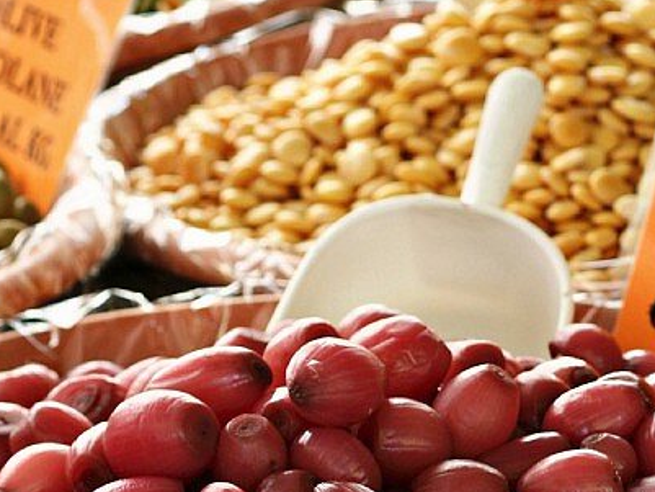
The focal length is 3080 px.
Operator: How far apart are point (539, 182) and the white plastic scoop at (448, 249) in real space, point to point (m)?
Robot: 0.14 m
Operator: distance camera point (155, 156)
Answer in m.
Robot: 1.60 m
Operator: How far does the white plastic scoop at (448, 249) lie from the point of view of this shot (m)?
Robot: 1.37 m
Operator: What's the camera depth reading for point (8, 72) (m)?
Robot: 1.59 m
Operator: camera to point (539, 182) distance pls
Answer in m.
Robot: 1.50 m
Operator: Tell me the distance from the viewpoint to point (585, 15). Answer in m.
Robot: 1.54 m
